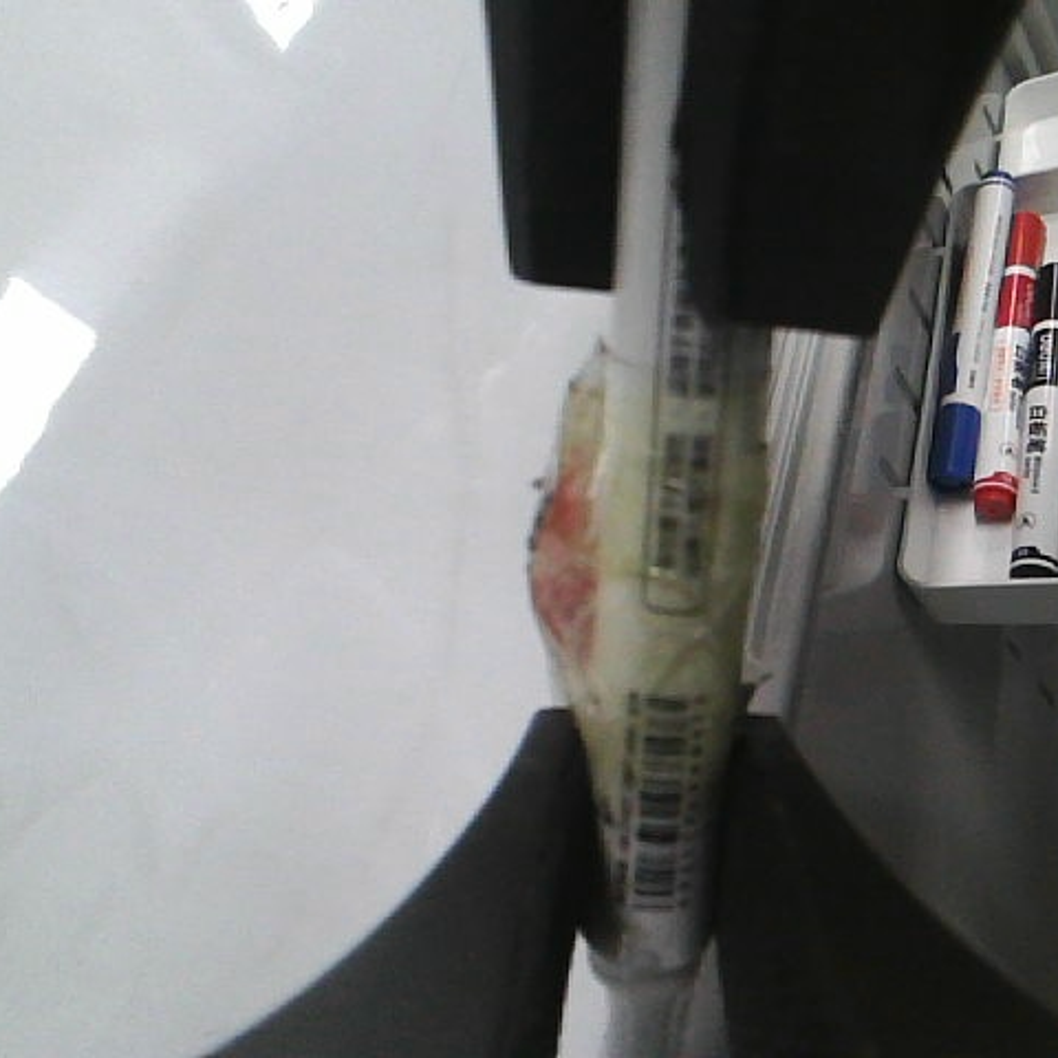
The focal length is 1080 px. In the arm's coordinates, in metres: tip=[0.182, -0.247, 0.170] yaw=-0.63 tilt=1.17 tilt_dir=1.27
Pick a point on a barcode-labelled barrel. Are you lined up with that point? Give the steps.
Barcode-labelled barrel: at (673, 664)
Going straight down, the gripper lands at: (656, 794)
Offset right in the picture ≈ 0.019 m
Offset up in the picture ≈ -0.002 m
Picture right, in the arm's axes = (cos(yaw), sin(yaw)) = (cos(-0.63), sin(-0.63)) = (0.808, -0.589)
Picture up, in the arm's axes = (-sin(yaw), cos(yaw)) = (0.589, 0.808)
Move = offset right · picture right + offset up · picture up = 0.019 · (0.808, -0.589) + (-0.002) · (0.589, 0.808) = (0.014, -0.013) m
Target = tip + move = (0.182, -0.247) + (0.014, -0.013) = (0.196, -0.260) m
Distance to move = √(0.014² + (-0.013)²) = 0.019 m
Lined up (within 0.02 m)? 0.019 < 0.02, so yes
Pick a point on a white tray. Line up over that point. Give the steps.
White tray: at (1043, 600)
Going straight down, the gripper lands at: (656, 794)
Offset right in the picture ≈ -0.001 m
Offset up in the picture ≈ 0.147 m
Picture right, in the arm's axes = (cos(yaw), sin(yaw)) = (cos(-0.63), sin(-0.63)) = (0.808, -0.589)
Picture up, in the arm's axes = (-sin(yaw), cos(yaw)) = (0.589, 0.808)
Move = offset right · picture right + offset up · picture up = -0.001 · (0.808, -0.589) + 0.147 · (0.589, 0.808) = (0.086, 0.119) m
Target = tip + move = (0.182, -0.247) + (0.086, 0.119) = (0.268, -0.128) m
Distance to move = √(0.086² + 0.119²) = 0.147 m
Already lined up (within 0.02 m)? 0.147 ≥ 0.02, so no
